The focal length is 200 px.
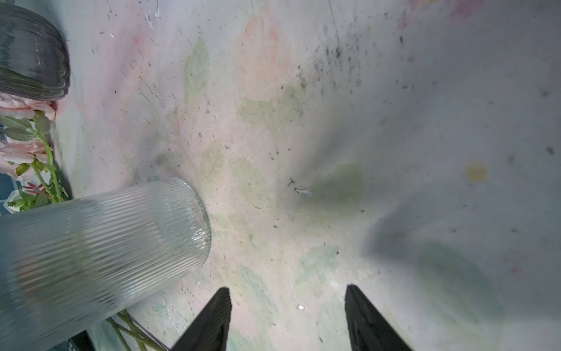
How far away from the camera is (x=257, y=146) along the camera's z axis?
138 mm

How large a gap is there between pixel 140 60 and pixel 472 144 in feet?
0.854

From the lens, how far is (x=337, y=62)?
105 mm

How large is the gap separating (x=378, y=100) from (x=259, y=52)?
0.079 meters

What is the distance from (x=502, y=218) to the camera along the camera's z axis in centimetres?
8.3

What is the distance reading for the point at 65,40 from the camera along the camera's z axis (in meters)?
0.265

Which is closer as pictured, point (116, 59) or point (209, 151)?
point (209, 151)

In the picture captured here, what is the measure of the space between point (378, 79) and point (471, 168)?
0.181 feet

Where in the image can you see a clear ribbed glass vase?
[91,243]

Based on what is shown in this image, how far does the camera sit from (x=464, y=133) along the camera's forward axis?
0.279ft

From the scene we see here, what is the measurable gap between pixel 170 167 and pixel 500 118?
0.226 metres

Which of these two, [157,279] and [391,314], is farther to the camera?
[157,279]

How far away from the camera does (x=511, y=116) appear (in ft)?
0.255

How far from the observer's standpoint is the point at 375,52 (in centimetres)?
9.6

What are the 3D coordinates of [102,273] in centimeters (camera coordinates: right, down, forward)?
(-11.1, 5.3, 12.2)

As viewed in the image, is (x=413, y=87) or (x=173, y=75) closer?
(x=413, y=87)

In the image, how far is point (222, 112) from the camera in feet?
0.489

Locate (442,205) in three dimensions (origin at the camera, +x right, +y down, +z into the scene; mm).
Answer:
(75, 10, 92)
